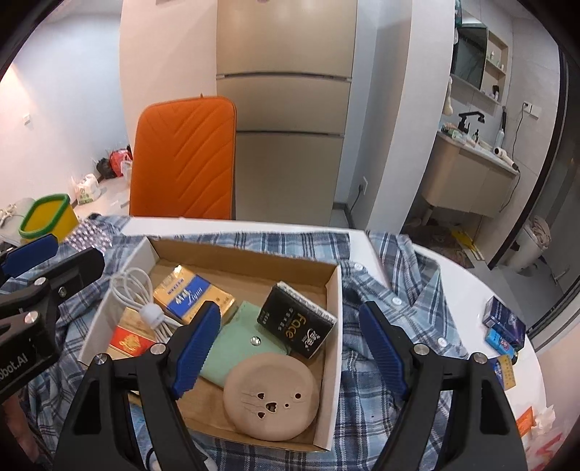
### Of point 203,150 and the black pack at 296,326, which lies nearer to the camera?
the black pack at 296,326

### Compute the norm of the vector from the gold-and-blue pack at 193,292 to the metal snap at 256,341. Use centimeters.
8.3 centimeters

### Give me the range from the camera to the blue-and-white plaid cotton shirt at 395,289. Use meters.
0.255 meters

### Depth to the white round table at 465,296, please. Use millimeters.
256 millimeters

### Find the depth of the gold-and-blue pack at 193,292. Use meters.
0.215 meters

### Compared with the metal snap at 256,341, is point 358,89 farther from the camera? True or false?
true

